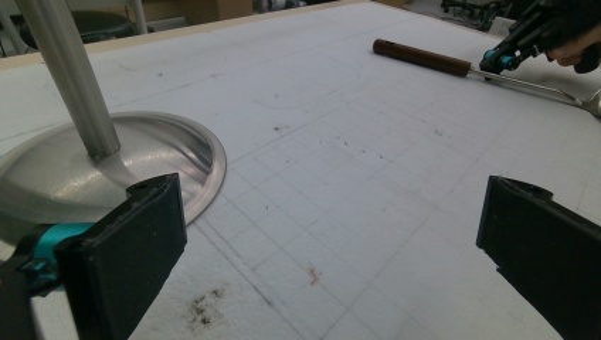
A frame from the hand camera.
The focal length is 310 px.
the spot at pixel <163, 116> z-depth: 25.5 centimetres.
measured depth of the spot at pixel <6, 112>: 25.2 centimetres.
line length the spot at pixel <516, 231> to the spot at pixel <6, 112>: 35.0 centimetres.
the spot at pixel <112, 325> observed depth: 5.9 centimetres.
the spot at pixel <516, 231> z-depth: 8.0 centimetres.
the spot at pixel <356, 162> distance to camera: 24.2 centimetres.
